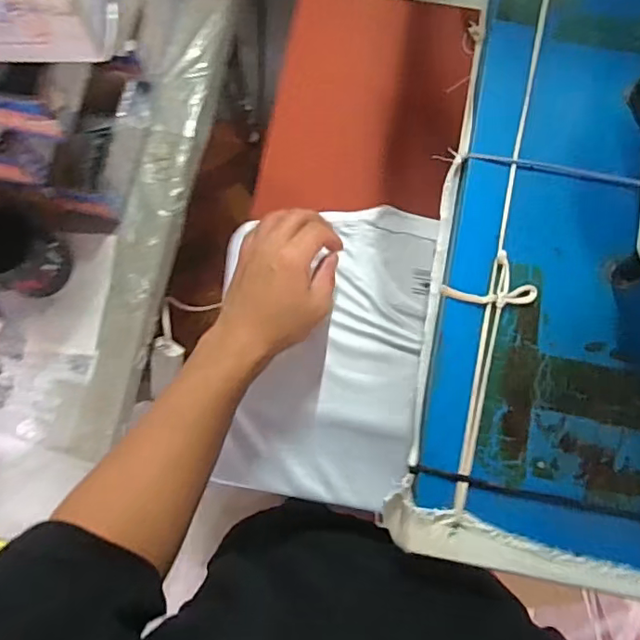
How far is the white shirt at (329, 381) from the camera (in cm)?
52.1
